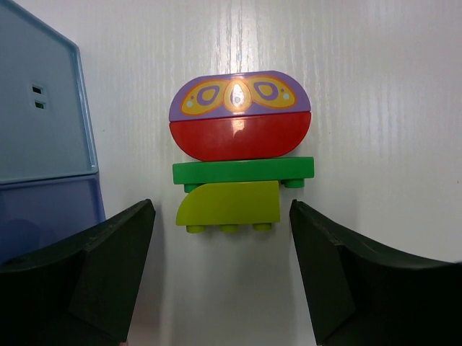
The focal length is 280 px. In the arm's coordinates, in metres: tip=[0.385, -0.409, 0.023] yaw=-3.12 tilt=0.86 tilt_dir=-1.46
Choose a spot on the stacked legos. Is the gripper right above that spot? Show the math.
Stacked legos: pixel (240, 151)
Going straight down, the gripper lands at: (220, 208)
Gap right in the image ≈ 0.013 m
Gap up in the image ≈ 0.028 m
Image right, in the arm's axes = (cos(yaw), sin(yaw)) = (cos(-3.12), sin(-3.12)) = (-1.000, -0.022)
Image up, in the arm's axes = (-sin(yaw), cos(yaw)) = (0.022, -1.000)
Move = gap right * image right + gap up * image up = 0.013 * (-1.000, -0.022) + 0.028 * (0.022, -1.000) = (-0.012, -0.028) m
New position = tip + move = (0.385, -0.409) + (-0.012, -0.028) = (0.373, -0.437) m
Distance to move = sqrt((-0.012)^2 + (-0.028)^2) = 0.030 m
Lined up (within 0.02 m)? 0.030 >= 0.02, so no
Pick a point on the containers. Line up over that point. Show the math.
Containers: pixel (43, 109)
Going straight down, the gripper lands at: (220, 208)
Gap right in the image ≈ -0.075 m
Gap up in the image ≈ 0.049 m
Image right, in the arm's axes = (cos(yaw), sin(yaw)) = (cos(-3.12), sin(-3.12)) = (-1.000, -0.022)
Image up, in the arm's axes = (-sin(yaw), cos(yaw)) = (0.022, -1.000)
Move = gap right * image right + gap up * image up = -0.075 * (-1.000, -0.022) + 0.049 * (0.022, -1.000) = (0.076, -0.047) m
New position = tip + move = (0.385, -0.409) + (0.076, -0.047) = (0.461, -0.456) m
Distance to move = sqrt(0.076^2 + (-0.047)^2) = 0.089 m
Lined up to begin with (within 0.02 m)? 0.089 >= 0.02, so no
